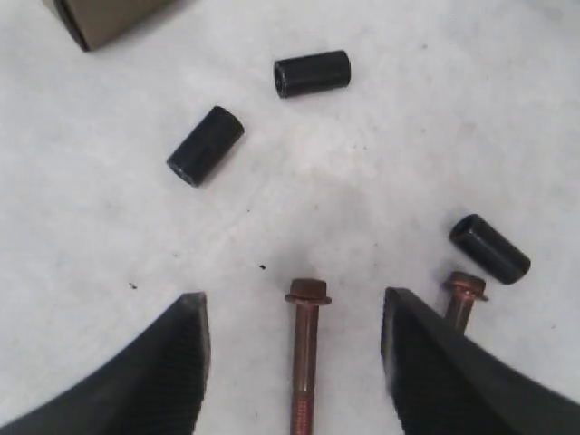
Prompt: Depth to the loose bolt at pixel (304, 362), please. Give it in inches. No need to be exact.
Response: 7 in

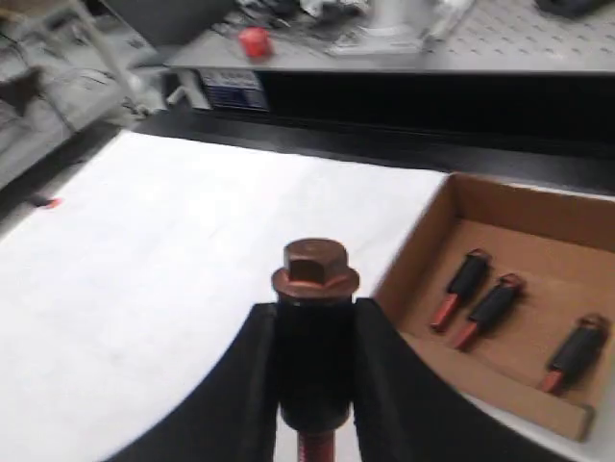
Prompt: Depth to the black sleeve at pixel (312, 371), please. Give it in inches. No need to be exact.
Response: 4 in

